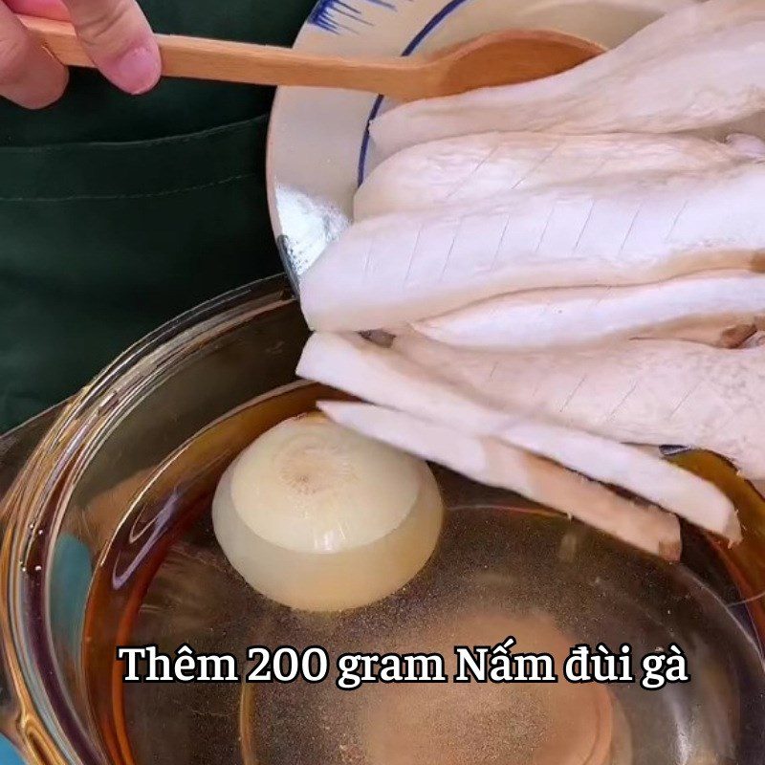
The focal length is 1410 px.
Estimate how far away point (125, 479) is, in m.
0.484
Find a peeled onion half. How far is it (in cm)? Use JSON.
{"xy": [325, 514], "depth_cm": 45.5}
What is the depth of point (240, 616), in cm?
46.9
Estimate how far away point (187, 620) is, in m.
0.467
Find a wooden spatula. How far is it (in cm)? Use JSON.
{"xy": [351, 74], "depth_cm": 42.7}
